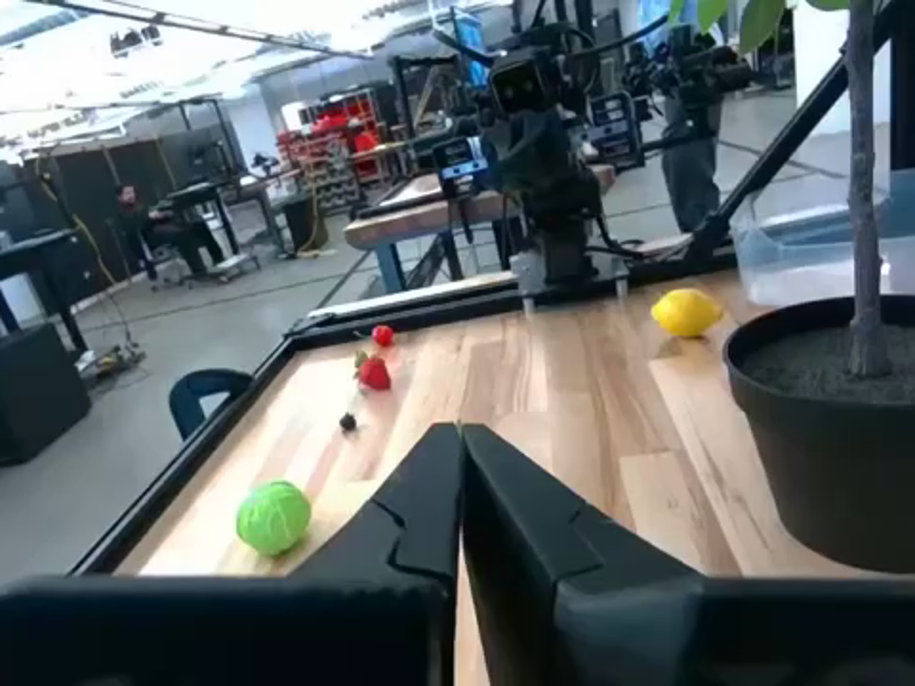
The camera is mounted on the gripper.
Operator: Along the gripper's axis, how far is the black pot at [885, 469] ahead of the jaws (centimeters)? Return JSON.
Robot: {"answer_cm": 12}
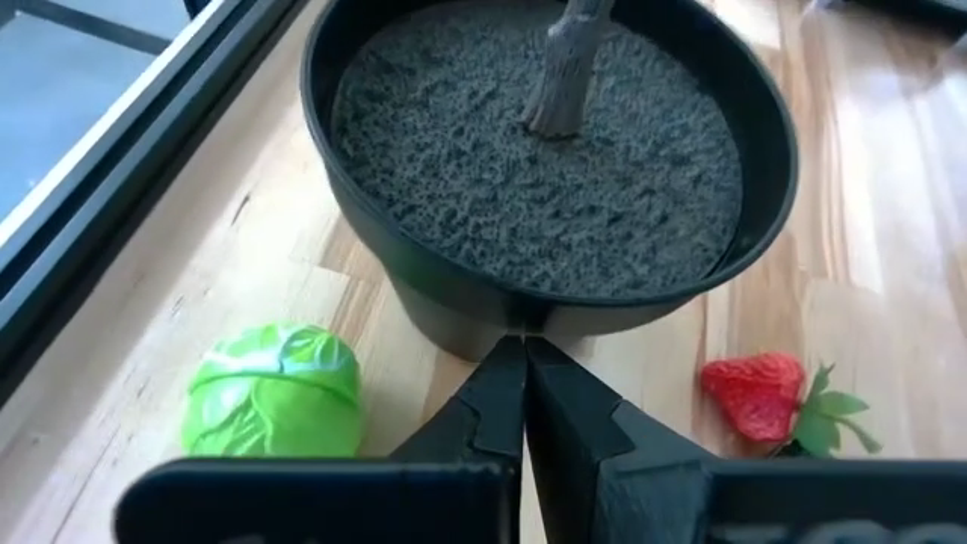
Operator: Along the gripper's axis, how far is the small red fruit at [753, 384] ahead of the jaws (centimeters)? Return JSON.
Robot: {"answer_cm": 5}
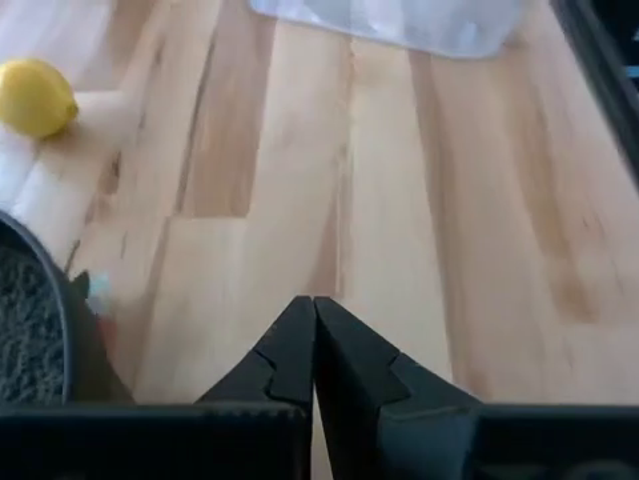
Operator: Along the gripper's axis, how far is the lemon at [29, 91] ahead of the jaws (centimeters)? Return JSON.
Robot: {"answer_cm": 16}
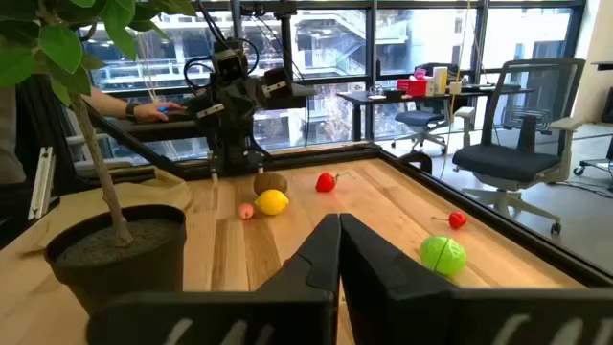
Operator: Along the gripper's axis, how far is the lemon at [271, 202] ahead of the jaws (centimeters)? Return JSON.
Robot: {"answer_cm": 37}
